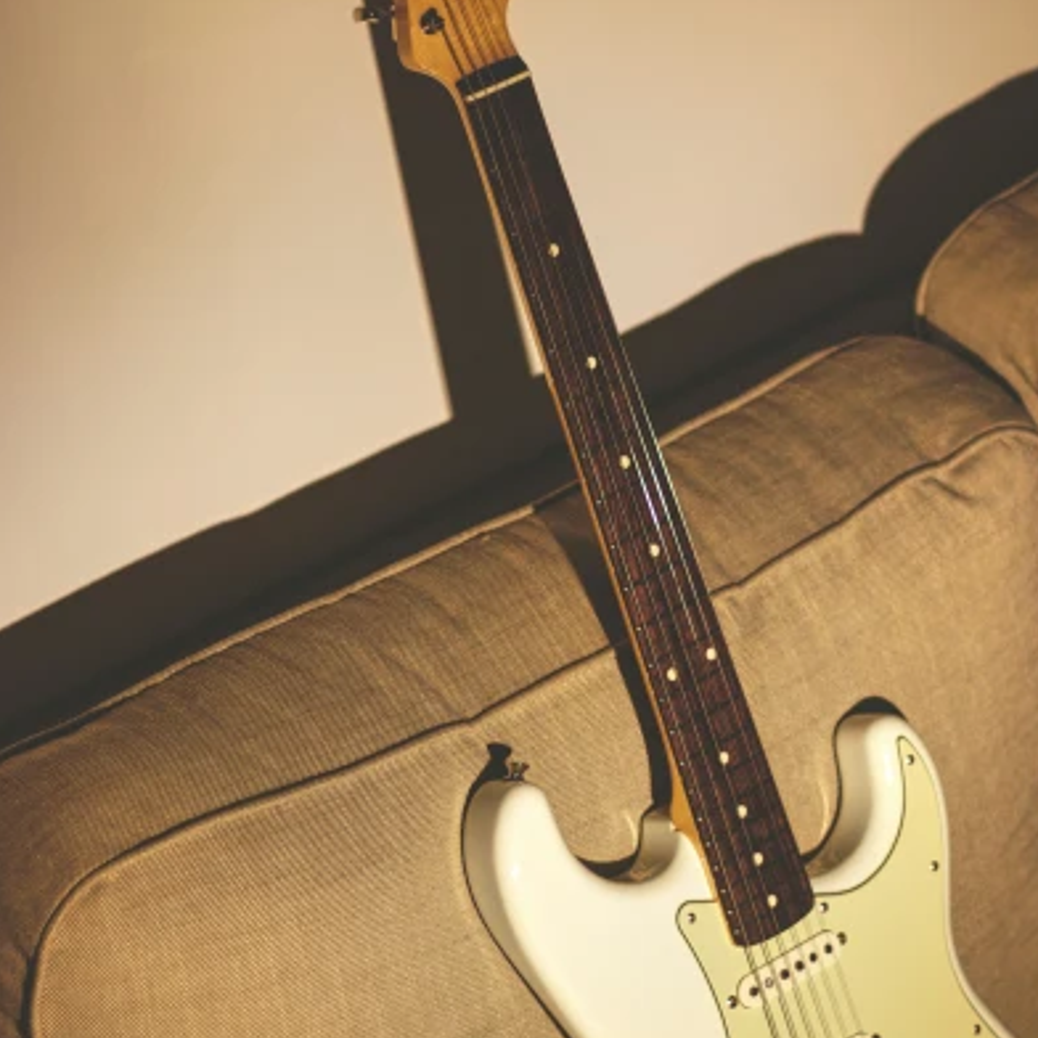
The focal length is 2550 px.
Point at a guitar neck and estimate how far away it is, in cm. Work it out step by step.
Position in the image: (642, 520)
Edges: (491, 67), (777, 933)
Apparent span = √((777 − 491)² + (933 − 67)²) = 912 px
Real span ≈ 47.1 cm
Depth = focal length × real span / apparent span = 2550 × 47.1 / 912 = 131.7 cm
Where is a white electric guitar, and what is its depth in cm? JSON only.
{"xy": [742, 959], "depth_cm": 131.5}
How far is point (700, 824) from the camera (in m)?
1.31
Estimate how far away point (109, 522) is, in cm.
148.6
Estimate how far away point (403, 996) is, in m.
1.28
